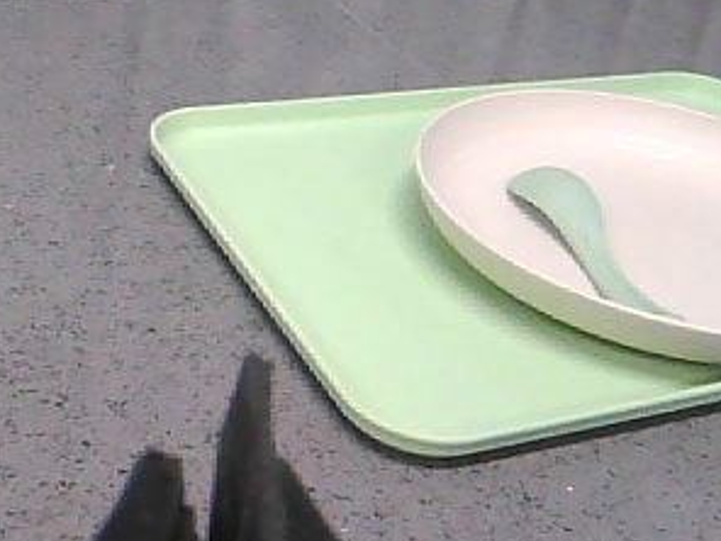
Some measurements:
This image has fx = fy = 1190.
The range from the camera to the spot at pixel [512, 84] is 738 mm.
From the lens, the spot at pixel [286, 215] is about 545 mm away.
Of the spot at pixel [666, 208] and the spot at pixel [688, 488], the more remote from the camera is the spot at pixel [666, 208].
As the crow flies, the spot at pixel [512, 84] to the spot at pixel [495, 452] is 357 mm.
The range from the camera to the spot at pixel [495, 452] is 431 mm.
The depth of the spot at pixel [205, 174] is 567 mm.
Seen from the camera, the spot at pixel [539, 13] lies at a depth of 862 mm.
